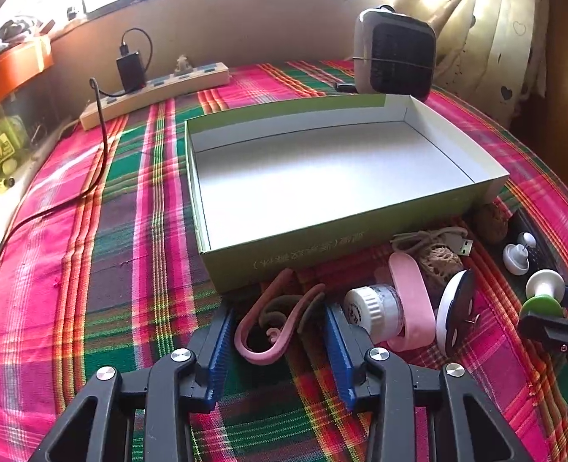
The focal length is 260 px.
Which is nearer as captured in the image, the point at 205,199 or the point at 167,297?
the point at 167,297

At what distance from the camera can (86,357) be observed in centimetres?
10.2

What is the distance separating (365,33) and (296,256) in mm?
292

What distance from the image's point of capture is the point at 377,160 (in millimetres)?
208

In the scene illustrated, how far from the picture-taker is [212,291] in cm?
13.3

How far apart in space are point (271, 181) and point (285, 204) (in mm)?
27

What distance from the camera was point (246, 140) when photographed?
22.5 cm

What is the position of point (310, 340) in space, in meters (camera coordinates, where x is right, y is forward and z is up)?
(0.013, 0.116, -0.052)

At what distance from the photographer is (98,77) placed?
37.3 centimetres

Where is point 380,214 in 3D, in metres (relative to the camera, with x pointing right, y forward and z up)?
(0.049, 0.124, 0.009)

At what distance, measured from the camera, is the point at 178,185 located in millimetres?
191

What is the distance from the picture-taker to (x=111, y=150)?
0.796 ft

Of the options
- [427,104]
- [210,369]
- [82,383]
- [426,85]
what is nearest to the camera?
[210,369]

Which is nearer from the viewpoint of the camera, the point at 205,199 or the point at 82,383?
the point at 82,383

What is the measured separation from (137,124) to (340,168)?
26.7 centimetres

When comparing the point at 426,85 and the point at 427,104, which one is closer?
the point at 426,85

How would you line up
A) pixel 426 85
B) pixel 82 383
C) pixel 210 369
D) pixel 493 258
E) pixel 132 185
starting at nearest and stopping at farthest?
pixel 210 369 → pixel 82 383 → pixel 493 258 → pixel 132 185 → pixel 426 85

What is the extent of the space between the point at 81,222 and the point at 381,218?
22.3cm

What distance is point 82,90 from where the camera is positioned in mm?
371

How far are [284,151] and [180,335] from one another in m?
0.163

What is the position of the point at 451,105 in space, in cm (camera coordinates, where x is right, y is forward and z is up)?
(29.1, 34.5, 21.9)

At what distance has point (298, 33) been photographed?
45.3 centimetres

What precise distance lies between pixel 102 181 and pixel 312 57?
1.694 feet
